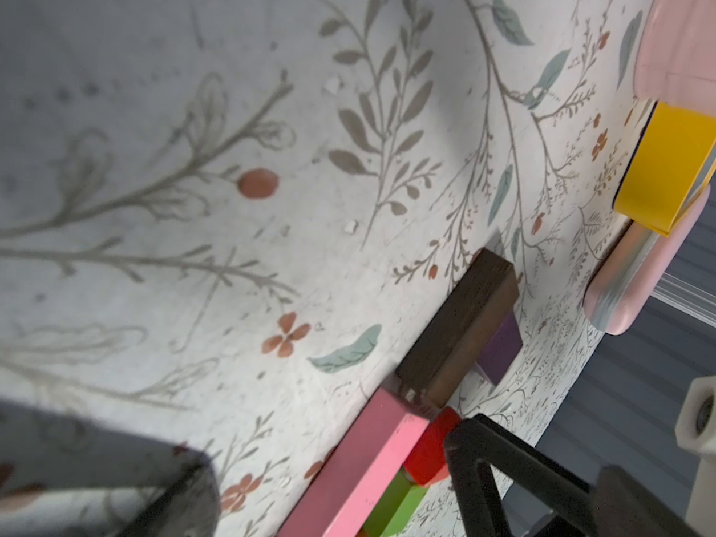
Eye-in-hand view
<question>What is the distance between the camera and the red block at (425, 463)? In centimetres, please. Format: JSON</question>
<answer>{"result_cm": 15.3}</answer>
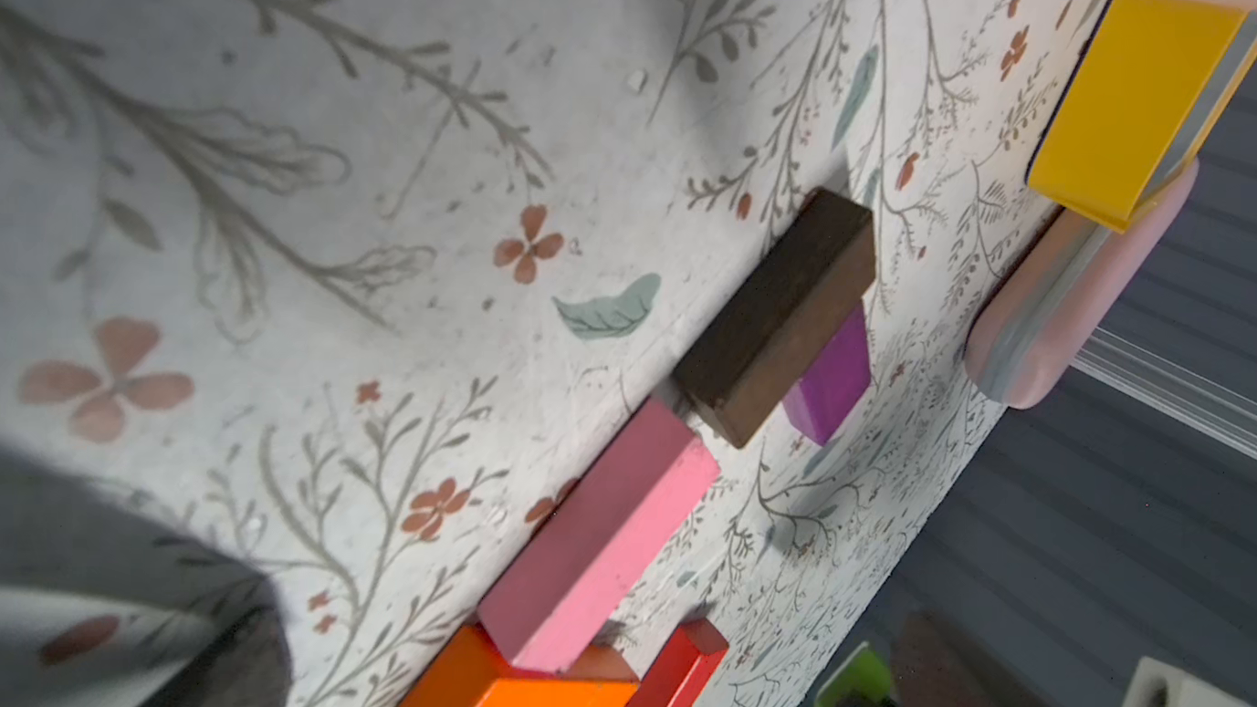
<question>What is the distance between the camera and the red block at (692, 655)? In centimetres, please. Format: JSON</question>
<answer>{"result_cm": 24.0}</answer>
